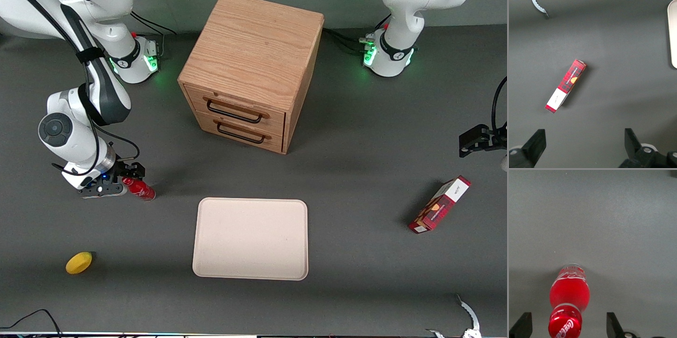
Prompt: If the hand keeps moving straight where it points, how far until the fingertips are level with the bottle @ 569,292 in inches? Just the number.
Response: 0.5

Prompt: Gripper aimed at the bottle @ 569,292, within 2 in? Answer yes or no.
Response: yes

